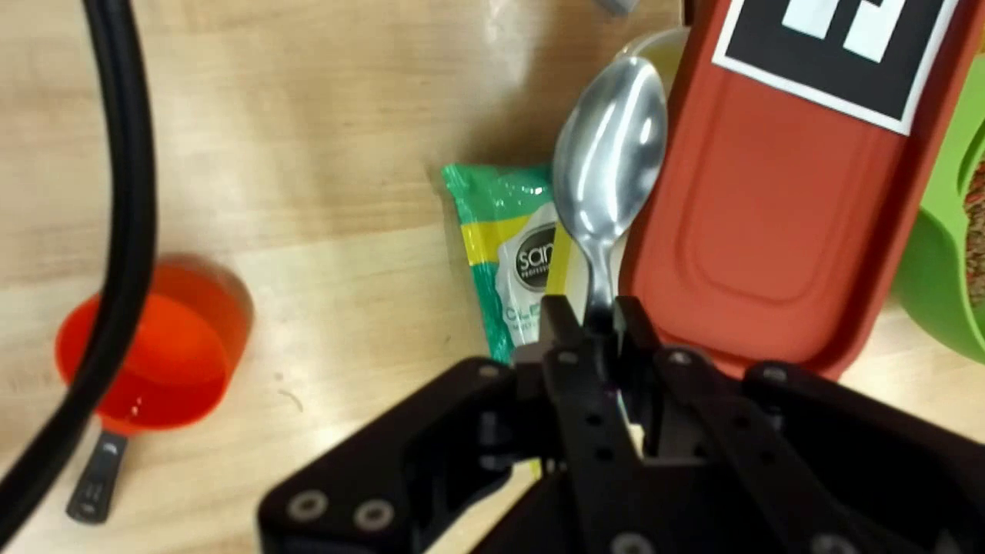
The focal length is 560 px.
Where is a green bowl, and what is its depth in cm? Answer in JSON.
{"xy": [935, 269], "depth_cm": 32.0}
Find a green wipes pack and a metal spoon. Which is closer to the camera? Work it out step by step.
Green wipes pack: pixel (493, 200), depth ≈ 28.8 cm
Metal spoon: pixel (612, 151), depth ≈ 15.5 cm
Depths: 15.5 < 28.8
Closer to the camera: metal spoon
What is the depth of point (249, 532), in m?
0.08
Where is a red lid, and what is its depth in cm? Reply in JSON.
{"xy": [757, 231], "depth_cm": 24.7}
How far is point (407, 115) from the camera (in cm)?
30.2
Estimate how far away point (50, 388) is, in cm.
28.3
